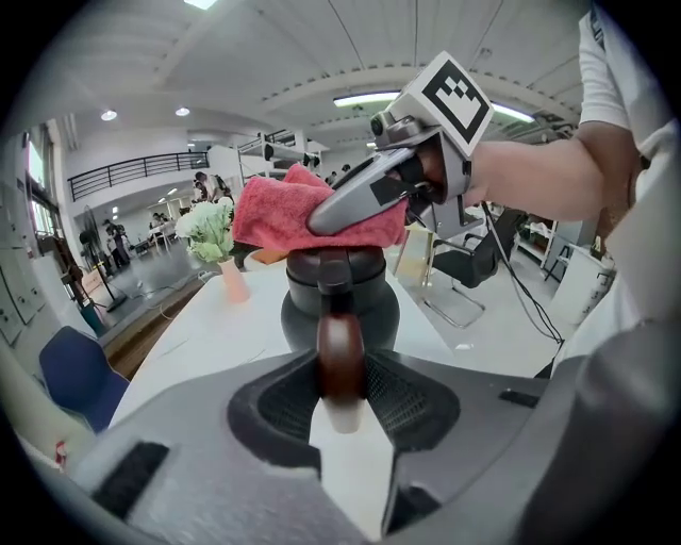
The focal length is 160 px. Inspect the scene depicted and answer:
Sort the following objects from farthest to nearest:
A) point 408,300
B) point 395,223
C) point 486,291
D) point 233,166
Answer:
point 233,166 > point 486,291 > point 408,300 > point 395,223

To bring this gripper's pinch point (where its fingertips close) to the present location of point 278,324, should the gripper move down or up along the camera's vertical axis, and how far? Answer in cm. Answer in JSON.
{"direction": "down", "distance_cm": 7.2}

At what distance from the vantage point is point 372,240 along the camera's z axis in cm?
14.5

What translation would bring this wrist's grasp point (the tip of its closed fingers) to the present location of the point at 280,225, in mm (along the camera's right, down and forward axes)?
(-60, -93, 22)

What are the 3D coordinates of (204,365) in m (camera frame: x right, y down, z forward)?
(-0.275, 0.193, 0.239)

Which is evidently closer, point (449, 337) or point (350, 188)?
point (350, 188)

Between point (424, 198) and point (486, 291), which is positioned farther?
point (486, 291)

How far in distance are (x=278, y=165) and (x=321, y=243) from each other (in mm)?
5848

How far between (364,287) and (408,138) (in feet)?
0.421

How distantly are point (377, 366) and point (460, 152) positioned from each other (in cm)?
16.3

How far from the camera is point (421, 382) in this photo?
0.182 ft

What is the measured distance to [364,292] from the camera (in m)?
0.126

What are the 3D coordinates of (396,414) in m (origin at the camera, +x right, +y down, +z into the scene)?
(0.029, 0.074, 0.064)

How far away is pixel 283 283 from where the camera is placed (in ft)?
1.675

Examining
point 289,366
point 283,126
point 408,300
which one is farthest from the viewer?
point 283,126

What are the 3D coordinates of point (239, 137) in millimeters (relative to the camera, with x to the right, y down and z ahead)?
(-3854, -5102, 4499)

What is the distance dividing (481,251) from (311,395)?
1.288m

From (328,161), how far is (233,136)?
3.990m

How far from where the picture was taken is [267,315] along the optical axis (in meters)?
0.378

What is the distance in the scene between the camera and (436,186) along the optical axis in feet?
0.423

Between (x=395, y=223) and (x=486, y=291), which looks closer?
(x=395, y=223)

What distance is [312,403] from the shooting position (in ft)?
0.265

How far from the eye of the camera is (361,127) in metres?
3.524

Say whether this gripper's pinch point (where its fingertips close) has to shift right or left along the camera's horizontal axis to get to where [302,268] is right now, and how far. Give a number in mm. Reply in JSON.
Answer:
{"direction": "left", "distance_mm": 38}

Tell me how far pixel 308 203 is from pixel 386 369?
129 millimetres

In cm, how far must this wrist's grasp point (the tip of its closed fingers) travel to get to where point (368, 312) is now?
3.4

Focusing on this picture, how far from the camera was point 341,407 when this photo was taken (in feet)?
0.276
